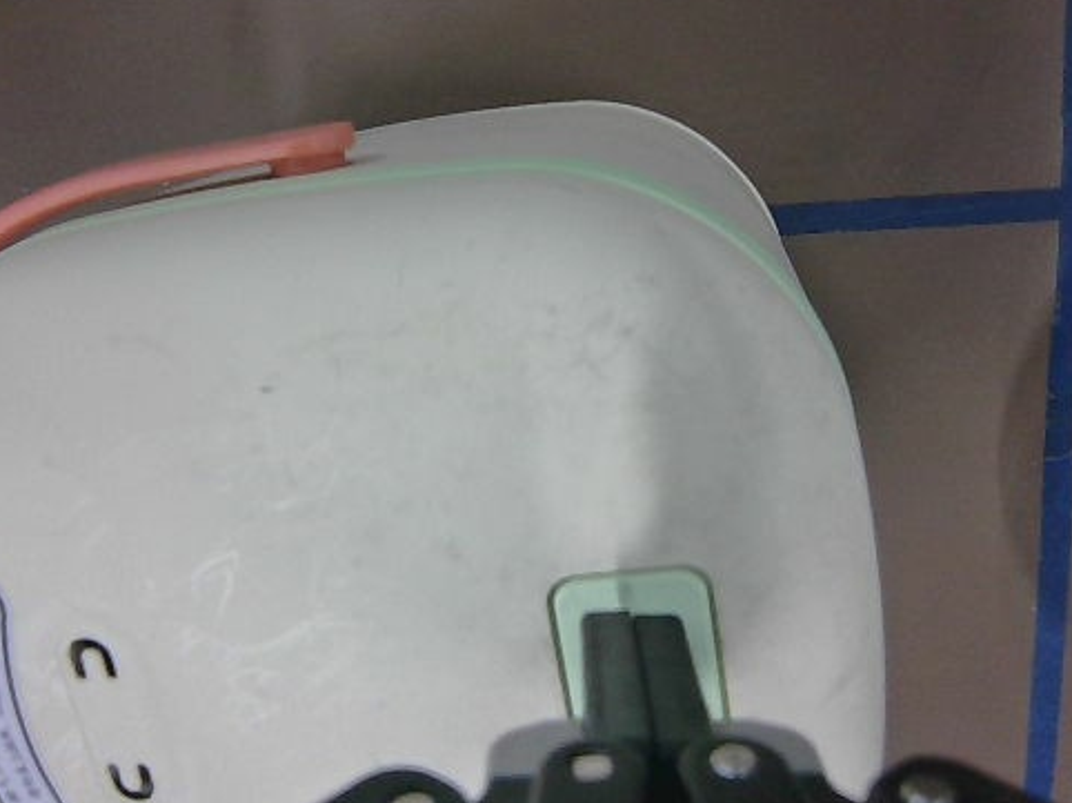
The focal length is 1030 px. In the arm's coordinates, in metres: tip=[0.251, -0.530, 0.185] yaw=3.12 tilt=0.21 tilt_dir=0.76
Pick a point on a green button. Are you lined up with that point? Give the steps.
Green button: at (632, 608)
Where the gripper would land: (675, 345)
Error right in the image ≈ 0.001 m
Error up in the image ≈ 0.012 m (as if seen from straight overhead; perspective puts the point's pixel below the landing spot)
Image right, in the arm's axes = (cos(yaw), sin(yaw)) = (cos(3.12), sin(3.12)) = (-1.000, 0.022)
Image up, in the arm's axes = (-sin(yaw), cos(yaw)) = (-0.022, -1.000)
Move = error right · image right + error up · image up = 0.001 · (-1.000, 0.022) + 0.012 · (-0.022, -1.000) = (-0.001, -0.012) m
Target = tip + move = (0.251, -0.530) + (-0.001, -0.012) = (0.250, -0.542) m
Distance to move = √((-0.001)² + (-0.012)²) = 0.012 m
Lined up (within 0.02 m)? 0.012 < 0.02, so yes
